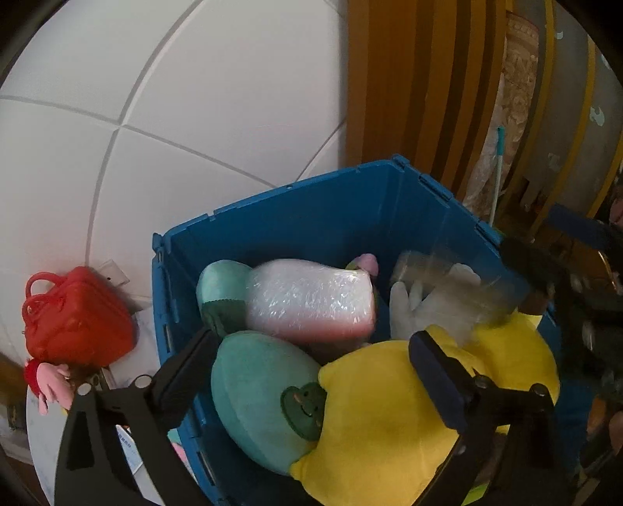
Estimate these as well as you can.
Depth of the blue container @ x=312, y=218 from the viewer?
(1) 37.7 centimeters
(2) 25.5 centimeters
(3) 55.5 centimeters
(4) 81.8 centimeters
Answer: 1
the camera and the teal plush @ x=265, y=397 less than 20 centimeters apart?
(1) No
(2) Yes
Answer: 2
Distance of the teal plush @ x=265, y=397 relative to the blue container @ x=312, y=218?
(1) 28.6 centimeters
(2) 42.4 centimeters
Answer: 1
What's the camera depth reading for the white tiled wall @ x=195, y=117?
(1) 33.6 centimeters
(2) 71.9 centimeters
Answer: 1
